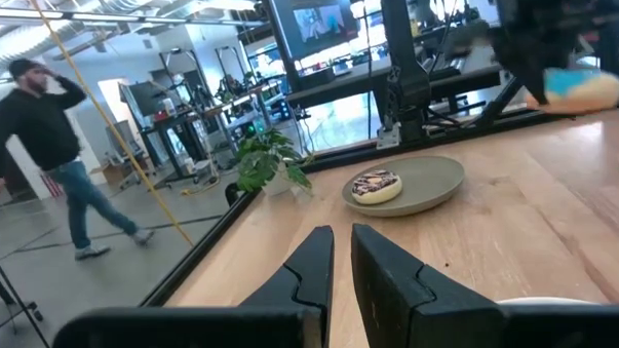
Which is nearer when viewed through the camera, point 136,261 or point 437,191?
point 437,191

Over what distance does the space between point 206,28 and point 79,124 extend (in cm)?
235.7

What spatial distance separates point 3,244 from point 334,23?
441.9 centimetres

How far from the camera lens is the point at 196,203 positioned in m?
3.355

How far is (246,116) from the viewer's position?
443.0cm

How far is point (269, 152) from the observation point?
69.7 cm

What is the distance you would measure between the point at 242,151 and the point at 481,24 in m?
0.504

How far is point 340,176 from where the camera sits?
0.712 meters

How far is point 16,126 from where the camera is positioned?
234.6 cm

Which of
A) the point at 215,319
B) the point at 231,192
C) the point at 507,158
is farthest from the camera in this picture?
the point at 231,192

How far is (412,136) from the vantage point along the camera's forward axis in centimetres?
72.1

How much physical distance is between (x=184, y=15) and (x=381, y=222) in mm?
5104

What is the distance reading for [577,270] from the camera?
0.981 ft

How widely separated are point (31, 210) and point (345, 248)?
594.6cm

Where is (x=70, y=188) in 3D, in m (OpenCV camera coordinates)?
(-1.930, 0.116, 2.645)

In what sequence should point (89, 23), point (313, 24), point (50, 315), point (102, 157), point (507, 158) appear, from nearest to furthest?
point (507, 158) < point (313, 24) < point (50, 315) < point (89, 23) < point (102, 157)

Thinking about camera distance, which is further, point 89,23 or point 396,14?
point 89,23

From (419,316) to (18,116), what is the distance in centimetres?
311.8

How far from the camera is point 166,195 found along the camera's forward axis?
3.987 meters

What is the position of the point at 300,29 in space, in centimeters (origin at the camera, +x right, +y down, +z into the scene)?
(-3.4, -53.8, 123.4)

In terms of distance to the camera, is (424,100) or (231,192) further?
(231,192)

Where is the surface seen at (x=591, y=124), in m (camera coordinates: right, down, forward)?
(0.481, -0.084, 0.563)

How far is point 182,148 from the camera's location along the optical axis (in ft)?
13.568
